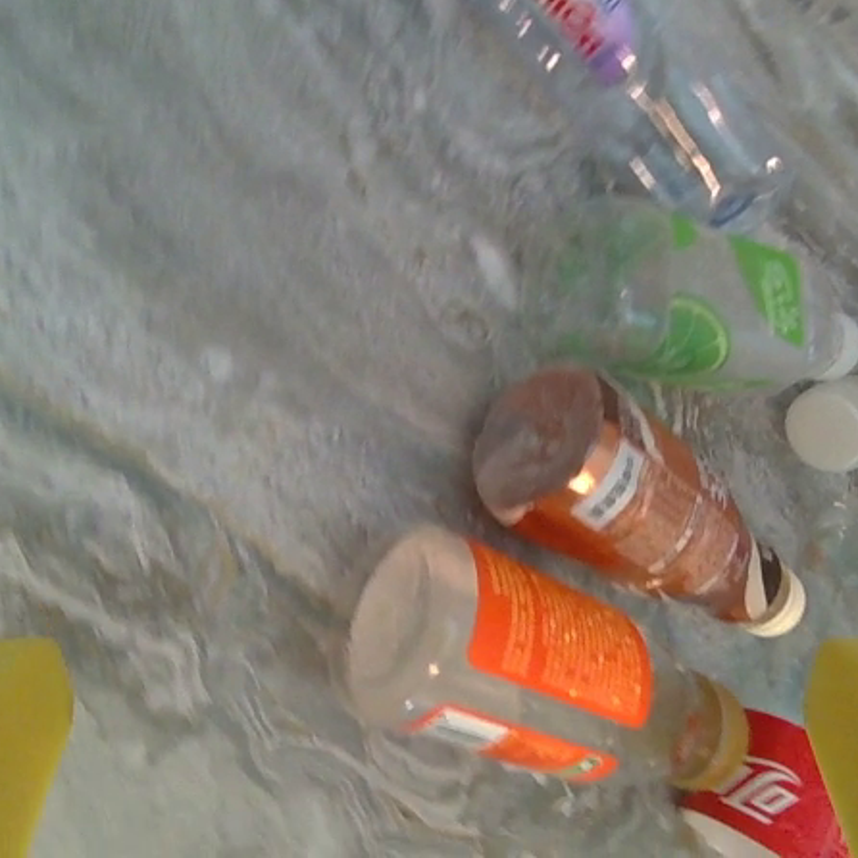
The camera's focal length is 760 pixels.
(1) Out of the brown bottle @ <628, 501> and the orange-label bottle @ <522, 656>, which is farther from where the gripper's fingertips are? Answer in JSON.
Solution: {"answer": "brown bottle"}
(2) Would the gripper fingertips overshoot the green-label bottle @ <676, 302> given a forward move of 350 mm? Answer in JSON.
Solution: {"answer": true}
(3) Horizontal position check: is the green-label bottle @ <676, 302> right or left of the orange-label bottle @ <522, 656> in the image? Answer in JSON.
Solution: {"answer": "right"}
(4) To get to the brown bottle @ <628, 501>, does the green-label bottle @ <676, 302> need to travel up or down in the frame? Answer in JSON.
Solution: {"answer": "down"}
